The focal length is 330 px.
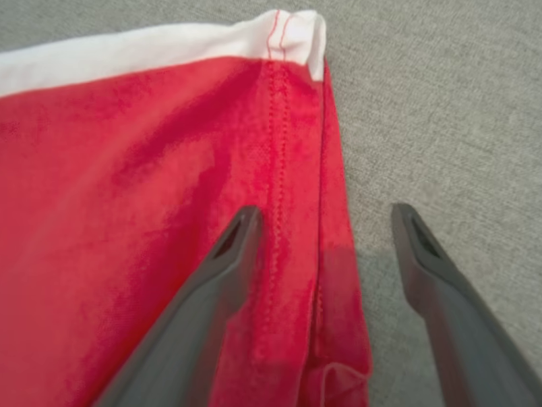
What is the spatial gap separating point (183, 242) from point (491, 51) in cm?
12.9

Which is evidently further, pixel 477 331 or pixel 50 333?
pixel 50 333

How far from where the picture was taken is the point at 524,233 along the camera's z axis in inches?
3.64

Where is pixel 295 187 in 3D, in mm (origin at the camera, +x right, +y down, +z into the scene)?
(8, -5, 108)

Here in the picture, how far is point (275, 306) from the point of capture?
0.10 meters

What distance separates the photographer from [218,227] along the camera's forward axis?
11.0 centimetres

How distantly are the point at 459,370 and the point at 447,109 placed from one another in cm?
8.5

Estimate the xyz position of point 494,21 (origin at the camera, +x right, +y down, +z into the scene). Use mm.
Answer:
(87, -71, 115)

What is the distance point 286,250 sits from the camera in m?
0.10

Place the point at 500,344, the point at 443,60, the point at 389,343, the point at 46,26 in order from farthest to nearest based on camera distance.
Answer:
the point at 46,26, the point at 443,60, the point at 389,343, the point at 500,344

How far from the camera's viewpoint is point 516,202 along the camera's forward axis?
0.10m

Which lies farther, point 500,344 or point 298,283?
point 298,283

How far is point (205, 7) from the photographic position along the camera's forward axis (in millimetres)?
144

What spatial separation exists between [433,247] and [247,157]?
0.213 ft

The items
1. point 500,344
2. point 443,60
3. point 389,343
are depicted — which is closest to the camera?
point 500,344

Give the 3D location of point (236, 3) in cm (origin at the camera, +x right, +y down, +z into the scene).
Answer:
(-1.5, -8.6, 14.1)

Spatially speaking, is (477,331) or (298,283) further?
(298,283)

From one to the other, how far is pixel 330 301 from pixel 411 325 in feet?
0.08

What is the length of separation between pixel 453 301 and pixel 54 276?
11.3cm

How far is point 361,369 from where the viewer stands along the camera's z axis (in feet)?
0.31

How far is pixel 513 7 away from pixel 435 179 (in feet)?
0.28

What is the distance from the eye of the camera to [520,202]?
0.10m

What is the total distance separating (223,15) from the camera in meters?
0.14
